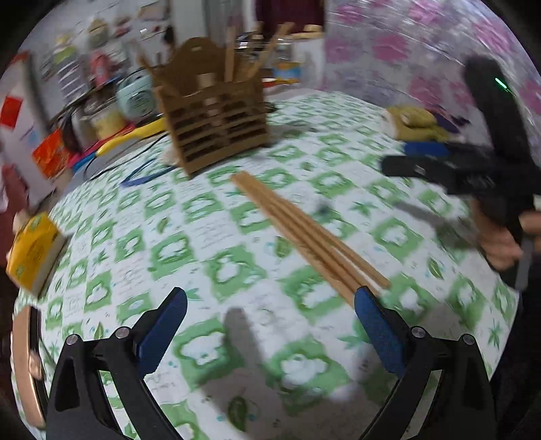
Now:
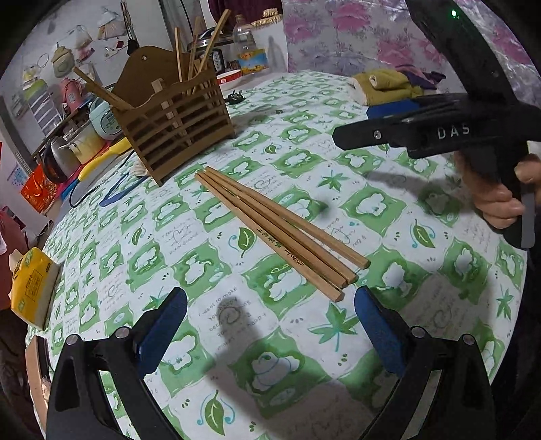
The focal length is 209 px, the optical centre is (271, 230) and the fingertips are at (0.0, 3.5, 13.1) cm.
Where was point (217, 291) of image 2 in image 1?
[251, 293]
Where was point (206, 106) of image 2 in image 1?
[248, 111]
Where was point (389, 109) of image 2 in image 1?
[420, 148]
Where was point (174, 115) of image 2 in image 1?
[218, 113]
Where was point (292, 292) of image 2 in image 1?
[324, 303]
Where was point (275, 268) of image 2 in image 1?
[309, 279]
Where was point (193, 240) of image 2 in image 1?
[227, 240]
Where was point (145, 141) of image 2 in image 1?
[185, 132]
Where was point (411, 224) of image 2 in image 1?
[426, 257]
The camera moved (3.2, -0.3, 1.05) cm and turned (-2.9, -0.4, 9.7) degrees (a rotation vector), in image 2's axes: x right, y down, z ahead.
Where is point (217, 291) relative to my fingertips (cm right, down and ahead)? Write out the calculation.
Match in image 1: (251, 293)
Lens distortion: too large to triangulate
Depth by eye ~ 13.9 cm
Right of the camera ~ -3.8 cm
Down from the camera ~ 4.3 cm
From the fingertips = (right, down, depth) - fingertips = (-3.8, 4.3, 13.9) - (0.0, 3.5, 13.1) = (-3.8, 0.8, 0.8) cm
Would closing now pinch that exact spot? maybe
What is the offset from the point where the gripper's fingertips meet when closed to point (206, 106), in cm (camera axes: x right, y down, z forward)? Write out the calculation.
Match in image 1: (248, 111)
Lens distortion: too large to triangulate
Depth by eye ~ 24.2 cm
Right of the camera ~ -9.1 cm
Down from the camera ~ -17.3 cm
From the fingertips = (right, down, depth) - fingertips = (-9.1, -17.3, 24.2) - (0.0, 3.5, 13.1) = (-9.1, -20.8, 11.1) cm
Would closing now pinch that exact spot? no
